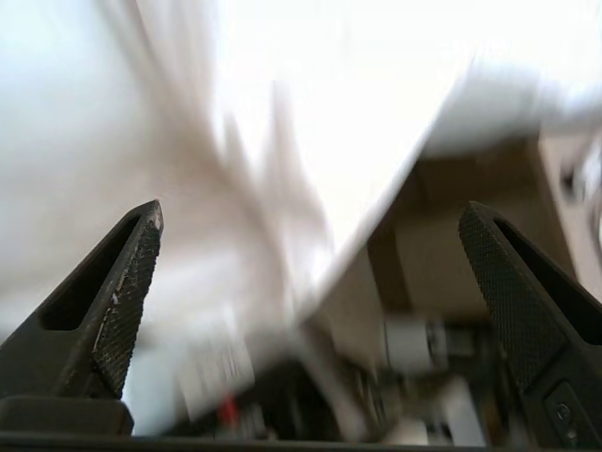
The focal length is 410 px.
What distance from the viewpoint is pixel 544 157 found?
68.6 cm

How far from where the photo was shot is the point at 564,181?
70.4cm

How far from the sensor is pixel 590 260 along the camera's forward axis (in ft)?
2.332

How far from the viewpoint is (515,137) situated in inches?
28.84

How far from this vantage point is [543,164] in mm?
683

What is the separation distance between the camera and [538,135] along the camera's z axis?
698 mm

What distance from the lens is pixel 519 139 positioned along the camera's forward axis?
72.7cm

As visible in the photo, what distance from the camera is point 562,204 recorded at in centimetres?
68.6

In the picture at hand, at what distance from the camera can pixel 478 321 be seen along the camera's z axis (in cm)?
94.7
